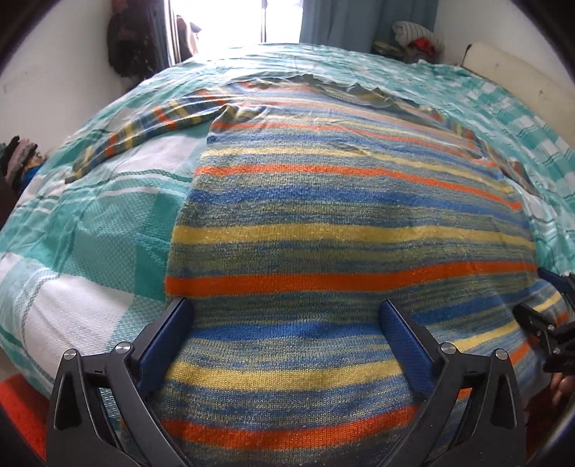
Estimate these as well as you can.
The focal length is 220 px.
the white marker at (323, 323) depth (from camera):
White marker not visible.
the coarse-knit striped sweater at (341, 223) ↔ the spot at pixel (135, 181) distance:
0.153 m.
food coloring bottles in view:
No.
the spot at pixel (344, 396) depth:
0.068 m.
